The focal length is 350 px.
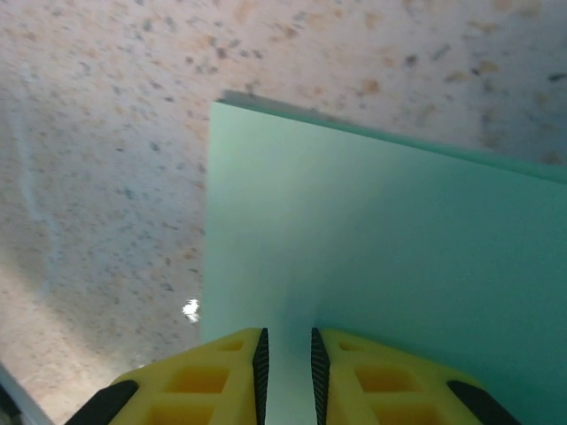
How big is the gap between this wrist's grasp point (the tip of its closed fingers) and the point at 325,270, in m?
0.025

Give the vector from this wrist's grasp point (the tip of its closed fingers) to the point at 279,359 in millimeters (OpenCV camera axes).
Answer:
(-3, 10, 13)

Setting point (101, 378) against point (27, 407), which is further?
point (27, 407)

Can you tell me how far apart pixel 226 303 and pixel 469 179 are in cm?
8.3

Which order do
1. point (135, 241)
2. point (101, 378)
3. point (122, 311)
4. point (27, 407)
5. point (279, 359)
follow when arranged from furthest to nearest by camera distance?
1. point (27, 407)
2. point (101, 378)
3. point (122, 311)
4. point (135, 241)
5. point (279, 359)

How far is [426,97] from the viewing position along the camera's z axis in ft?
0.217

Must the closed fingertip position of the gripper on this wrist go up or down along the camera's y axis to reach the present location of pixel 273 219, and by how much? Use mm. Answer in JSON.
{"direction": "up", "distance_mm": 34}

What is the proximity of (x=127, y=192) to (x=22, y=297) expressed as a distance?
172 mm

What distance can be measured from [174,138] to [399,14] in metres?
0.071

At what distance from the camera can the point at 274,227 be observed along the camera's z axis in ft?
0.296

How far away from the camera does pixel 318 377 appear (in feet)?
0.277

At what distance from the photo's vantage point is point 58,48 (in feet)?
0.415

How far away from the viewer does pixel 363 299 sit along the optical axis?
0.080 meters

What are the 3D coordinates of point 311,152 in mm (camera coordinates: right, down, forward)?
(6, -14, 79)

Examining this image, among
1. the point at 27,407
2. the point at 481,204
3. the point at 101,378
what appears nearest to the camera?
the point at 481,204

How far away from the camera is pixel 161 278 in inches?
5.29

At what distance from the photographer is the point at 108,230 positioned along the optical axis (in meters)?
0.145

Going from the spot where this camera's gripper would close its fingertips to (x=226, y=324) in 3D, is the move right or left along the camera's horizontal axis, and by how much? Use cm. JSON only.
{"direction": "left", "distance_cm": 2.2}

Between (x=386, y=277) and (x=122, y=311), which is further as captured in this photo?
(x=122, y=311)

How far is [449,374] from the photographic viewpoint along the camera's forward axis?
0.207 feet

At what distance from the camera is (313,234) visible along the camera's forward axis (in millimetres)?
83

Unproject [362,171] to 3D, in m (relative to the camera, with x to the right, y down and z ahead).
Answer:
(0.016, -0.009, 0.072)

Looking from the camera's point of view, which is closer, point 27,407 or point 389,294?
point 389,294

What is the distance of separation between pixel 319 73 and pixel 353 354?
0.200 ft

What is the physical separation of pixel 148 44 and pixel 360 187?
7.7 centimetres

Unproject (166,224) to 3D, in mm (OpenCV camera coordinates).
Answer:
(-41, 3, 122)

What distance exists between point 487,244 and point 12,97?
0.642 feet
